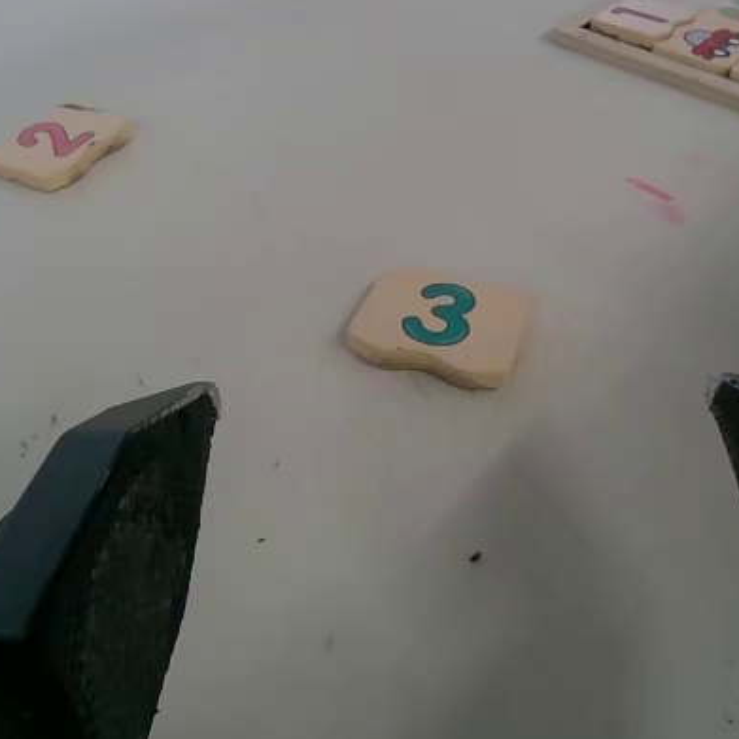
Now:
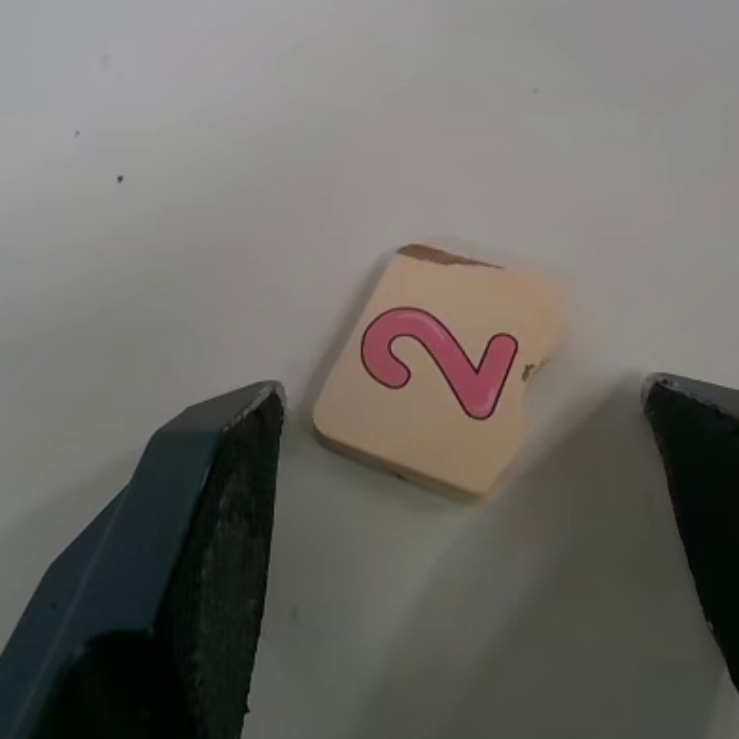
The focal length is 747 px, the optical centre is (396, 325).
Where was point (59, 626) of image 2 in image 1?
on the gripper
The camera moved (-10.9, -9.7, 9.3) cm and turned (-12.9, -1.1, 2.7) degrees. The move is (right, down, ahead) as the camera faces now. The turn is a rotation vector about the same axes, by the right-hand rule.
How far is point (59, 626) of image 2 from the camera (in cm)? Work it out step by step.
Match in image 1: it moves with the camera, so can't triangulate
Depth by eye ≈ 5.7 cm
